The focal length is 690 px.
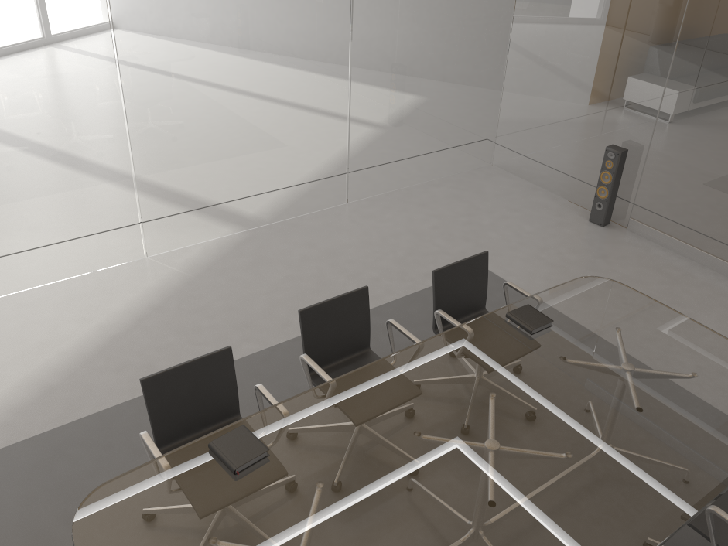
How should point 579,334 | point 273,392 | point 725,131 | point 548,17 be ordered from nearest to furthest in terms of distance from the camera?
point 579,334 → point 273,392 → point 725,131 → point 548,17

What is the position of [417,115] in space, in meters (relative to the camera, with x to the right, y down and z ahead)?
(0.49, -1.45, 6.33)

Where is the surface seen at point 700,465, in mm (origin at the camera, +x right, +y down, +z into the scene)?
(1334, 765, 2689)

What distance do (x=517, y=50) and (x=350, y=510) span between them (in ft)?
17.3

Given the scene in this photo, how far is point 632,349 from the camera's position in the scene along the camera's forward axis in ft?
10.9

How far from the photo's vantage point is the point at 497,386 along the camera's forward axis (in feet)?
10.0

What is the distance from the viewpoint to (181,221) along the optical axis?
5.37 meters

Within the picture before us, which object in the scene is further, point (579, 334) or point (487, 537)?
point (579, 334)

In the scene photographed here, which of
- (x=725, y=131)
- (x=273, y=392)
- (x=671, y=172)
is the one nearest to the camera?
(x=273, y=392)

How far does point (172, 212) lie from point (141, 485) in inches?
122

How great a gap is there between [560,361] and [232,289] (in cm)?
259

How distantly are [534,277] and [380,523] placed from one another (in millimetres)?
3272

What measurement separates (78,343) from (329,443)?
2369 millimetres

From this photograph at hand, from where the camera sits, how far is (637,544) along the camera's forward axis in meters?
2.37

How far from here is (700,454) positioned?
2742 mm

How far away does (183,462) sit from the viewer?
8.60ft

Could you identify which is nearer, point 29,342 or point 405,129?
point 29,342

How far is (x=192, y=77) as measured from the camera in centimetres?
491

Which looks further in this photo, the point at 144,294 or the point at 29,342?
the point at 144,294

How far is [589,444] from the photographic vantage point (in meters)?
2.77

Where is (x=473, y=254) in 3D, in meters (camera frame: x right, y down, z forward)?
(0.89, -0.15, 5.58)

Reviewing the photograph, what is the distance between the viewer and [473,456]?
2691mm

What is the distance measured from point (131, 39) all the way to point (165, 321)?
187cm
